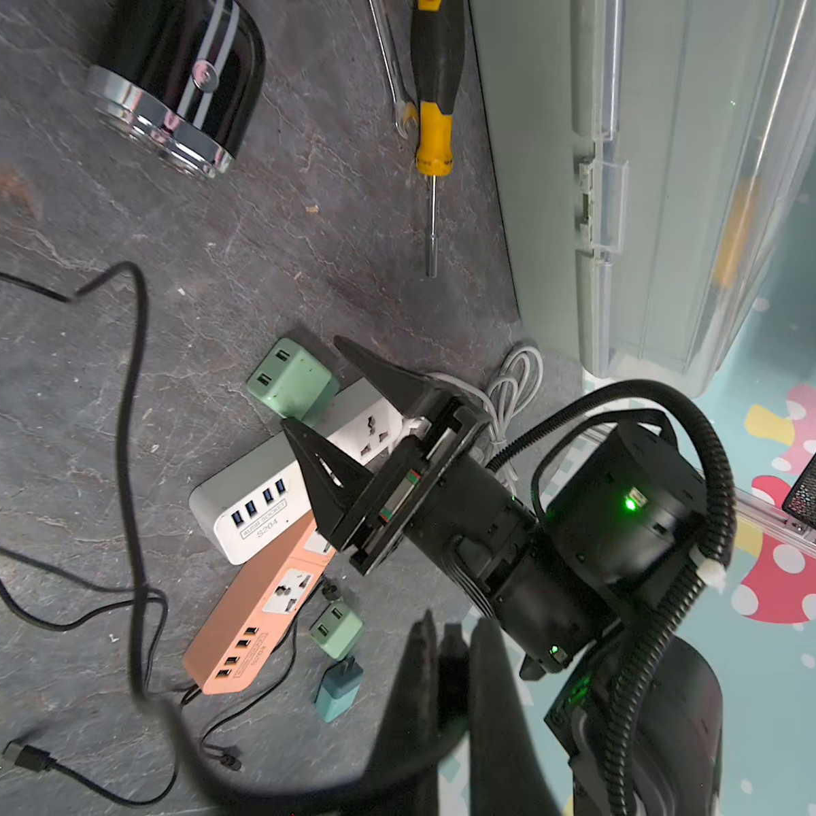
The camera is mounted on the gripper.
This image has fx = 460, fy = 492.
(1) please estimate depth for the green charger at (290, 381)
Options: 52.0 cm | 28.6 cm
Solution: 28.6 cm
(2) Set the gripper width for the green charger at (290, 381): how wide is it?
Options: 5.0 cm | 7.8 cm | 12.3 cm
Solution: 5.0 cm
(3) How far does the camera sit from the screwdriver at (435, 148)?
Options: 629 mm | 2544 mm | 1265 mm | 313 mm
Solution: 313 mm
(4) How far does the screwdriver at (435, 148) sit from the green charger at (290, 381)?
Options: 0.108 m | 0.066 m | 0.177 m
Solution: 0.177 m
